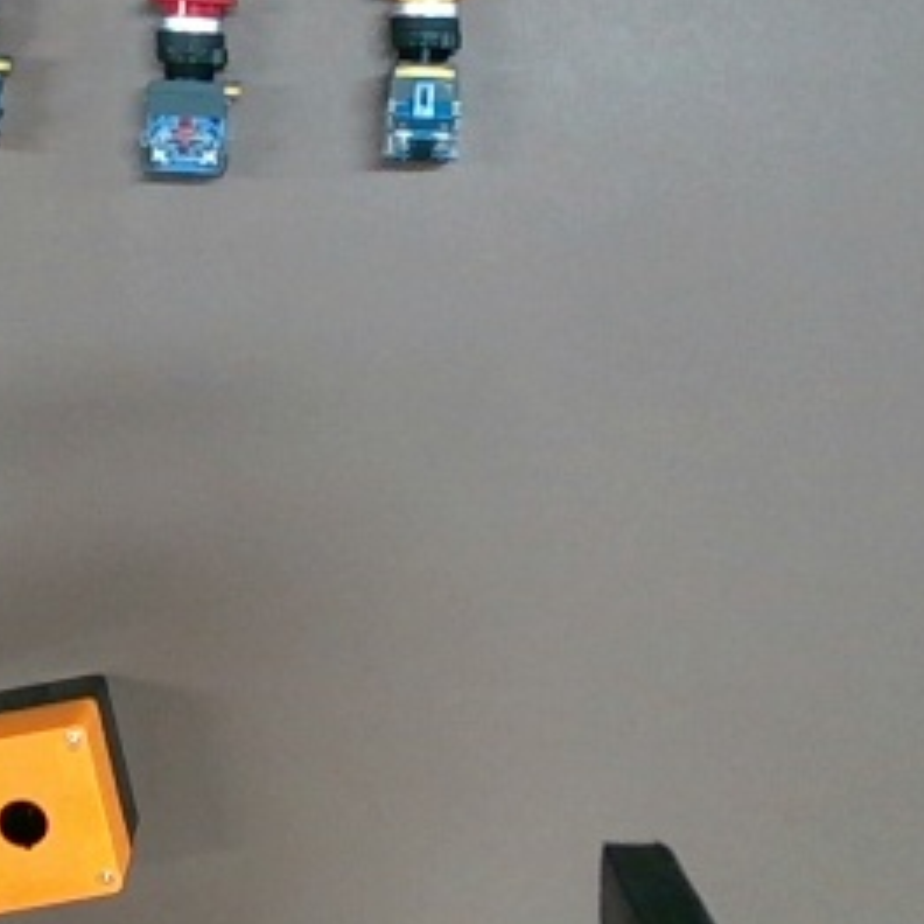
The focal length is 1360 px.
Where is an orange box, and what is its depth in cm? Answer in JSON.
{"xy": [29, 792], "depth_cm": 58.0}
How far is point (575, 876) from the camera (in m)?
0.650
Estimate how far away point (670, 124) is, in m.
0.593
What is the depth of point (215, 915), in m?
0.656
